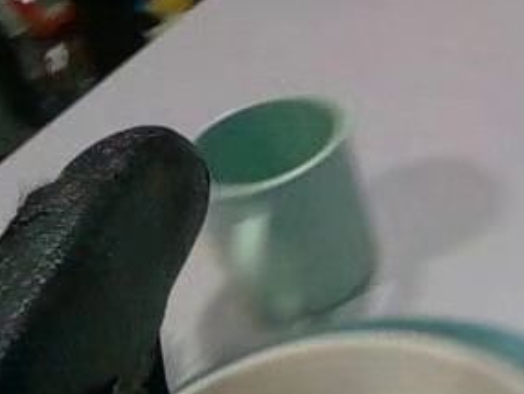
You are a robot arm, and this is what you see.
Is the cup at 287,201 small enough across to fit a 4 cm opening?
No

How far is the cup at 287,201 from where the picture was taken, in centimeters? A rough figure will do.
Approx. 29 cm

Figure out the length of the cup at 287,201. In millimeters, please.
Approx. 98 mm

